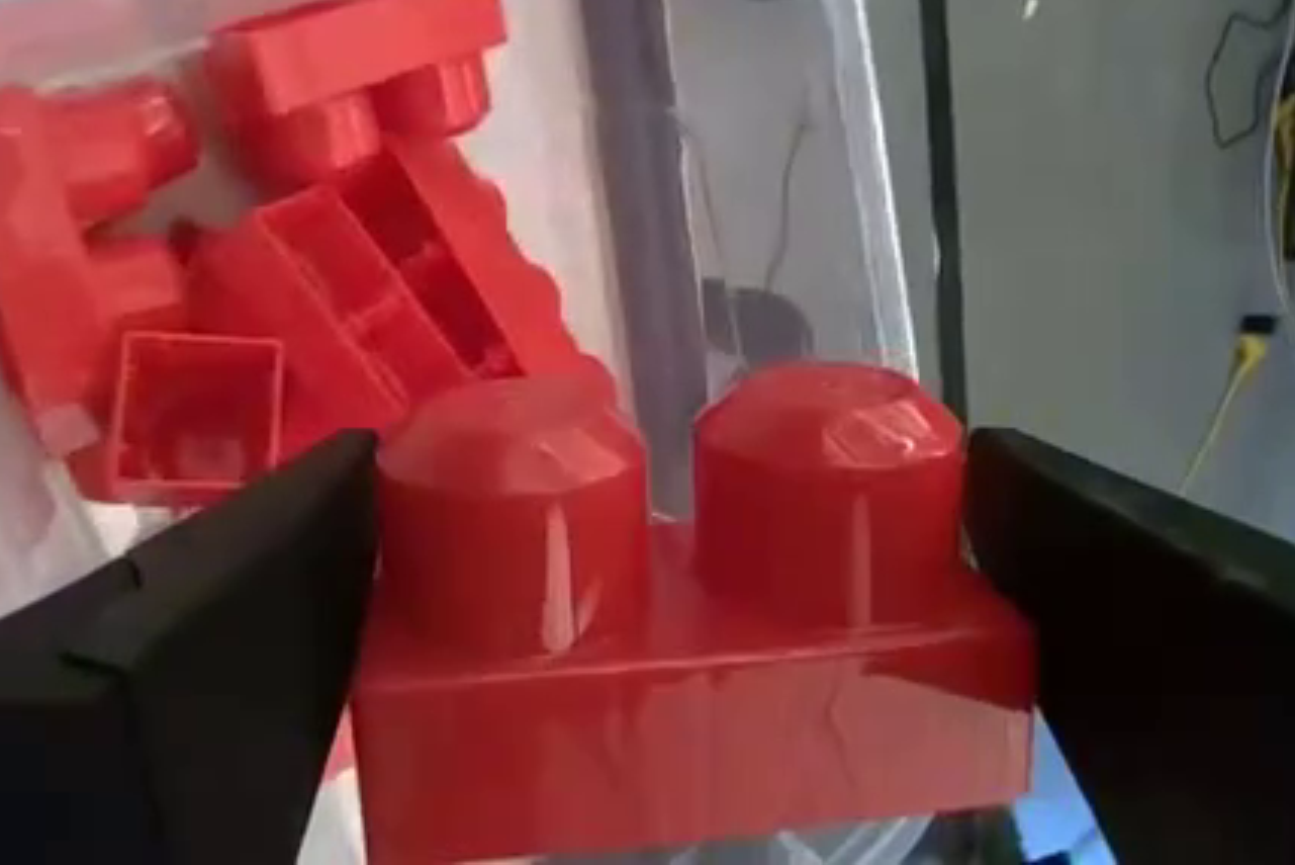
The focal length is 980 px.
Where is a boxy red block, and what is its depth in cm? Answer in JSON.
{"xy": [617, 702], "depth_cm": 8.6}
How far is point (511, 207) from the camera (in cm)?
33.1
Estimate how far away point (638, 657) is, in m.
0.087
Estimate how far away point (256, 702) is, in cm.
7.5
